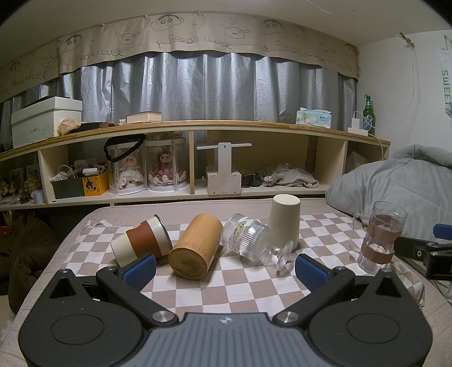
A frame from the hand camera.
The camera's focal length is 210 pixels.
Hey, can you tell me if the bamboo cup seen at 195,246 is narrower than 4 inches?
yes
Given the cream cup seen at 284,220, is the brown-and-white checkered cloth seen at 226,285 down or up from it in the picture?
down
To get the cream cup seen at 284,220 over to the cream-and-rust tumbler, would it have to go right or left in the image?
left
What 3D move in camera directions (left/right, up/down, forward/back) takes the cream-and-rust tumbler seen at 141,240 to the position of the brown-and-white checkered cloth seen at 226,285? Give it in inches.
5.7 inches right, 2.8 inches down and 0.6 inches back
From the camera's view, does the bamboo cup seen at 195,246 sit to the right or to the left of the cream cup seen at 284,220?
left
